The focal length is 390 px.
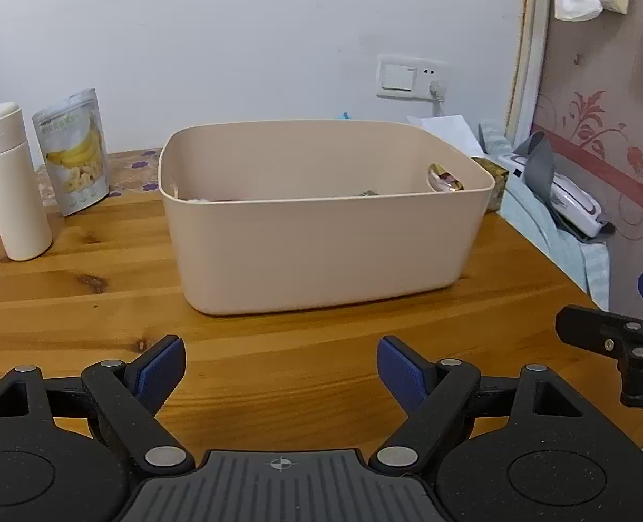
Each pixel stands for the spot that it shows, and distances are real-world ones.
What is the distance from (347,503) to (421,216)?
26.3 centimetres

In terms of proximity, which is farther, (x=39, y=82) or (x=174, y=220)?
(x=39, y=82)

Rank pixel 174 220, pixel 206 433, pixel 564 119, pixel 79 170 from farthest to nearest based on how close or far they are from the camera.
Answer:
pixel 564 119 > pixel 79 170 > pixel 174 220 > pixel 206 433

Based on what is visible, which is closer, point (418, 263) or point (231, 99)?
point (418, 263)

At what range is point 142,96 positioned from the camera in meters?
0.592

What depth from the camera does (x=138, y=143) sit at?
0.638 m

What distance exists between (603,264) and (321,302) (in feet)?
1.921

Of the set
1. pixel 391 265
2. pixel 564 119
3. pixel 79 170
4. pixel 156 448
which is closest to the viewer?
pixel 156 448

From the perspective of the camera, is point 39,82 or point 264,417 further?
point 39,82

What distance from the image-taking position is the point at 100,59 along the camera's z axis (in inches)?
20.73

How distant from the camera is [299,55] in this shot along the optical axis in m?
0.643

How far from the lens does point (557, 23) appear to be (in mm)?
653

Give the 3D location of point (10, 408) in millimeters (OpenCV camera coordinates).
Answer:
(-74, 37, 68)

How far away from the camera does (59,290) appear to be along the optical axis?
1.069 ft

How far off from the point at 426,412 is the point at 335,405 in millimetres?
198

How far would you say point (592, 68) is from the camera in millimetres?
607

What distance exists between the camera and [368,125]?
44.6 cm

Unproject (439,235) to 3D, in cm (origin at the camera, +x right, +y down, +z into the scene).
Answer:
(9.8, -2.1, 31.6)

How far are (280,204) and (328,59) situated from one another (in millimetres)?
532

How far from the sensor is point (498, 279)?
0.402 metres

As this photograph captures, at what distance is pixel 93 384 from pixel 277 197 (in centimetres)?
39.7

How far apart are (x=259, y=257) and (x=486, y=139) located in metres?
0.771

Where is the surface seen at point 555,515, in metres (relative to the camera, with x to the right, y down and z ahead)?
(0.037, 0.039, 0.043)
